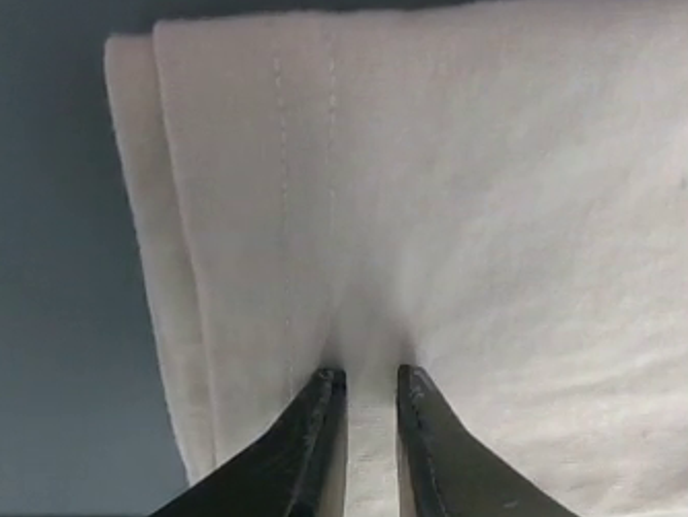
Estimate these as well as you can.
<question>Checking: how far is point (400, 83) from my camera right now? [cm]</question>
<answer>12.1 centimetres</answer>
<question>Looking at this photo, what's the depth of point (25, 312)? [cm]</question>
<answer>13.8 centimetres</answer>
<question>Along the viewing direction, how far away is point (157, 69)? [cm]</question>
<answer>11.8 centimetres</answer>
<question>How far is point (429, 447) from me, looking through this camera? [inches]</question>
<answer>4.0 inches</answer>
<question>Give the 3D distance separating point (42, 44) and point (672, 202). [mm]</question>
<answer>102 millimetres</answer>
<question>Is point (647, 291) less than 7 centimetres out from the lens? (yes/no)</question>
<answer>no</answer>
